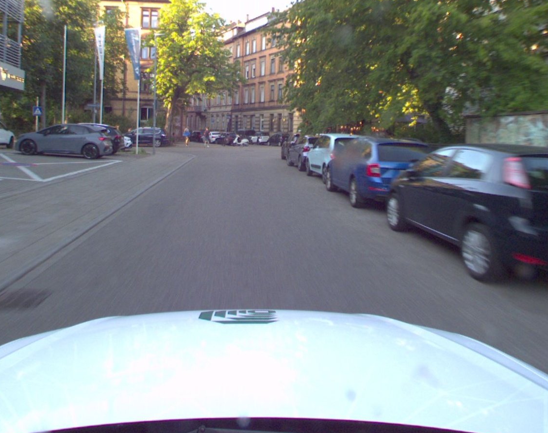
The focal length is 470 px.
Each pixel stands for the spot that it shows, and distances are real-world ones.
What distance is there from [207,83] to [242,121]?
23.0 m

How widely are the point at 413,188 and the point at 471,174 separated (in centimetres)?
133

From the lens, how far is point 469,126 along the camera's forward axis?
1543cm

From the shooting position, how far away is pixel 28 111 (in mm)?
41326

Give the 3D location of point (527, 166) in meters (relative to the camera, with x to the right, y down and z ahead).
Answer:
(2.62, -0.55, 5.19)

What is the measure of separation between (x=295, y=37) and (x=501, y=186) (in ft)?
43.1

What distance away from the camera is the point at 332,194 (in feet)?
39.6

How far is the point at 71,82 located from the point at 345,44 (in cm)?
2060

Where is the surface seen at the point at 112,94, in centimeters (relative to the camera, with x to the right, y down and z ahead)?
(-1504, -1106, 4104)

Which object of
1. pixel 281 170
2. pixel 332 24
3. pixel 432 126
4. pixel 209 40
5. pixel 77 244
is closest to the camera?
pixel 77 244

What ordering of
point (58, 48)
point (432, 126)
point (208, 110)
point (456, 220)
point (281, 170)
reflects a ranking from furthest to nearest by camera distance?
point (208, 110), point (58, 48), point (432, 126), point (281, 170), point (456, 220)

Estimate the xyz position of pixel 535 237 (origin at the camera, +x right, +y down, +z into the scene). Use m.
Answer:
(2.54, 0.15, 5.02)

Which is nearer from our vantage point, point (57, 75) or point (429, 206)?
point (429, 206)

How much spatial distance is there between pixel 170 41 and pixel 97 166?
23.4 metres

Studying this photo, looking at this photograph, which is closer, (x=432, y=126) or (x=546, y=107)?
(x=546, y=107)

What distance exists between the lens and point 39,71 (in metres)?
25.3

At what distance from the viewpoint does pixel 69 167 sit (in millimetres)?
16512

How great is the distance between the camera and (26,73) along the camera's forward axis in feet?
76.9

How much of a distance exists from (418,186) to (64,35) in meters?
24.2

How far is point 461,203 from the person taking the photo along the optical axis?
229 inches

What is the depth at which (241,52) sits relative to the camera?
215ft

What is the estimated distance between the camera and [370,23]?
1527 cm

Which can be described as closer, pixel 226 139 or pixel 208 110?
pixel 226 139
